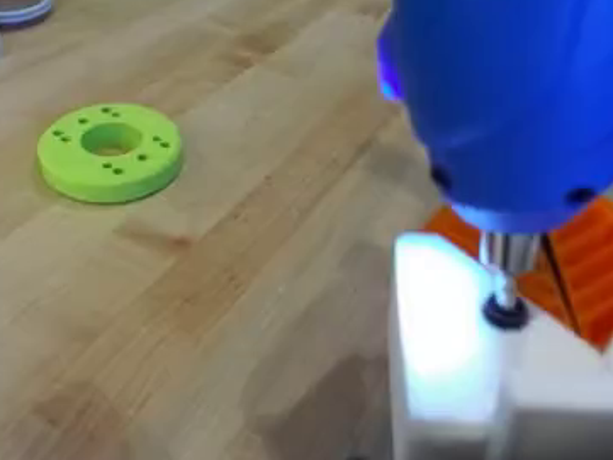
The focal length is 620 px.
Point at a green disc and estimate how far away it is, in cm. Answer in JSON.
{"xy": [111, 145], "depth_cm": 42.6}
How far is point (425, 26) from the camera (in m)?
0.102
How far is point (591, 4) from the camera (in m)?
0.092
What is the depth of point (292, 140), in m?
0.469
